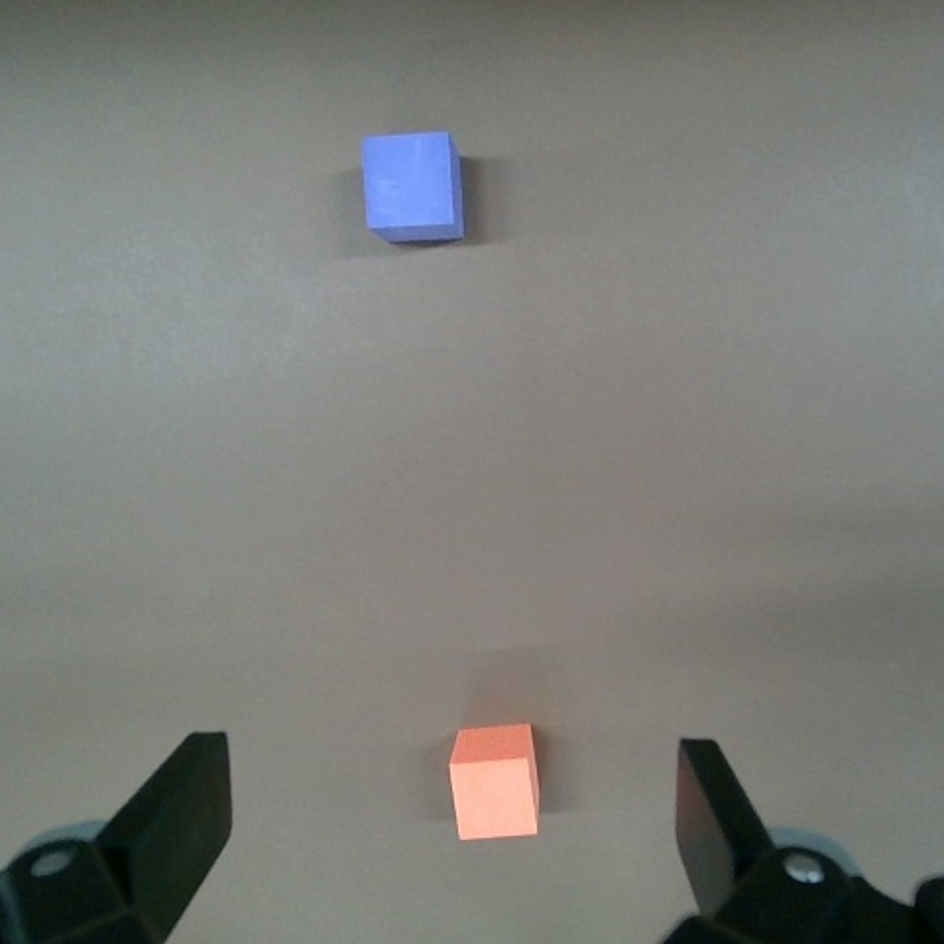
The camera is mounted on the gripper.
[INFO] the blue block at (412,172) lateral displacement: left by 2 inches
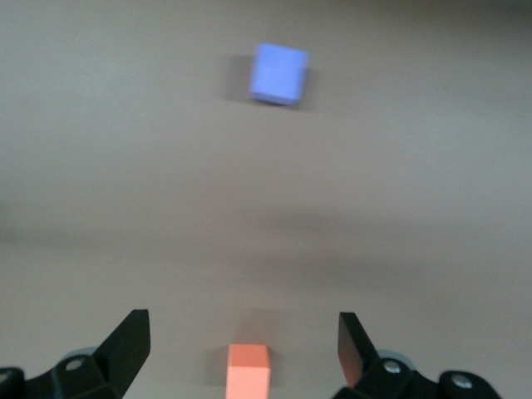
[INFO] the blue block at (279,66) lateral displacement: right by 1 inch
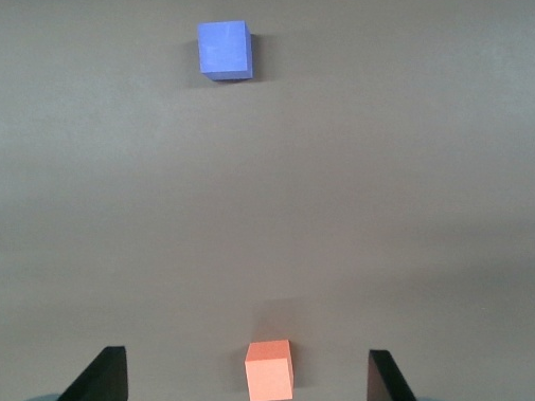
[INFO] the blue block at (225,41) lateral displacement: left by 2 inches
